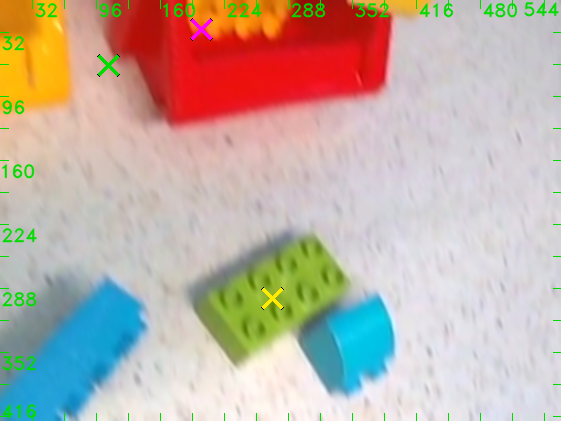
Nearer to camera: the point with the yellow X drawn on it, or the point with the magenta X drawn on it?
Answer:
the point with the yellow X drawn on it
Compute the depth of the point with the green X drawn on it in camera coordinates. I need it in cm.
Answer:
39.6 centimetres
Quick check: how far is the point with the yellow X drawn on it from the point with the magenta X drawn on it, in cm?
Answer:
15.0 centimetres
